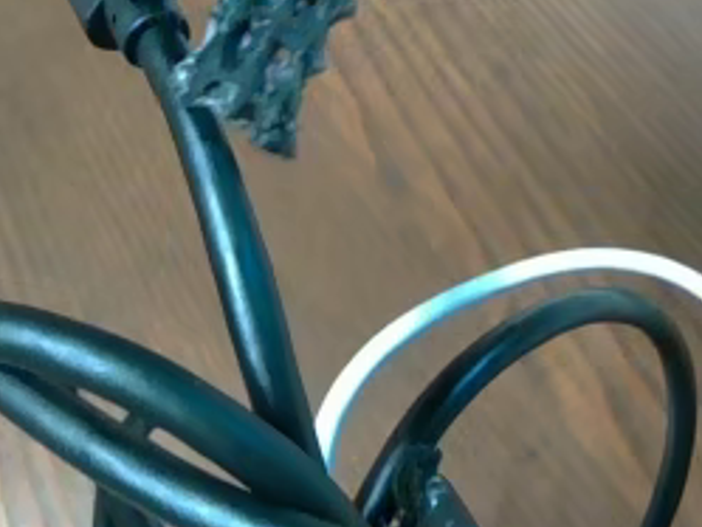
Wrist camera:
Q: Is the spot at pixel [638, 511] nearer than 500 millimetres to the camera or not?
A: yes
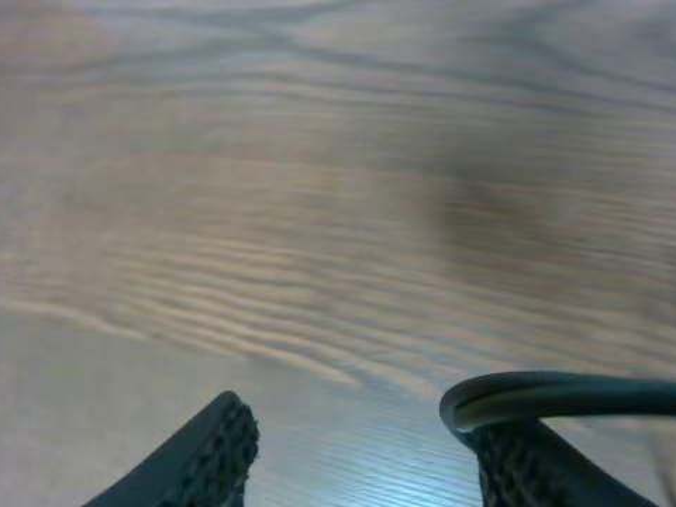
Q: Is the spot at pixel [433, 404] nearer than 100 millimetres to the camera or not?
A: no
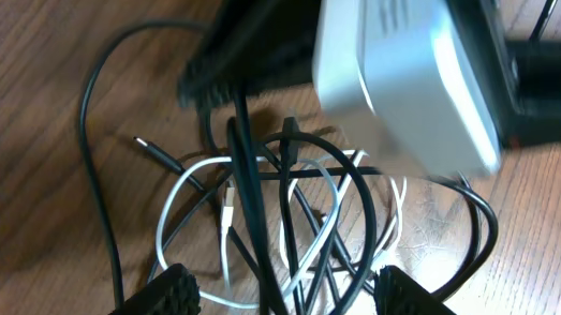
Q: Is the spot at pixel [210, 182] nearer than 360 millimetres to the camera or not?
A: yes
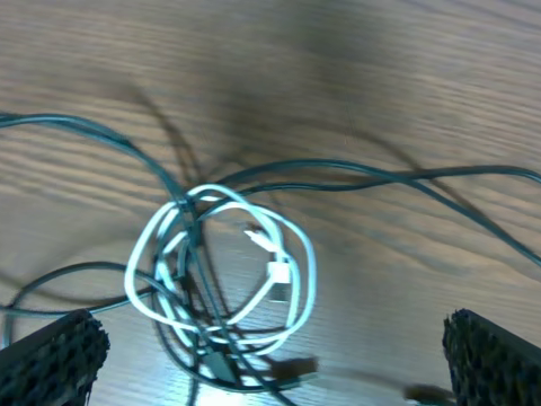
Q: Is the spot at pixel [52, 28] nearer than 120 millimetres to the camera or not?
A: no
